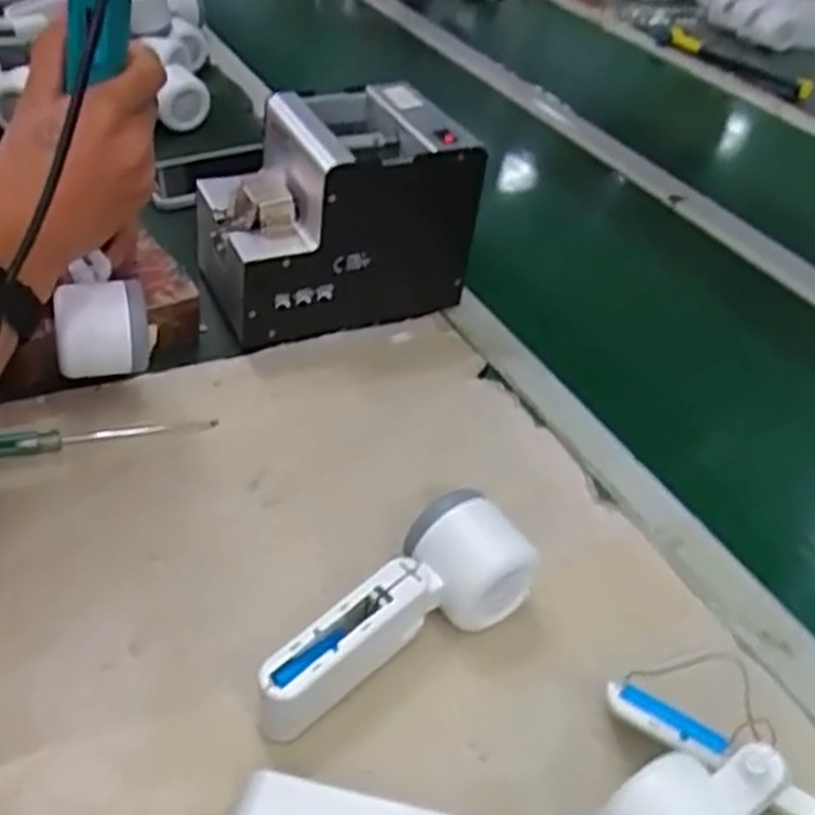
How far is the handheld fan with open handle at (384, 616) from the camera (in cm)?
45.0
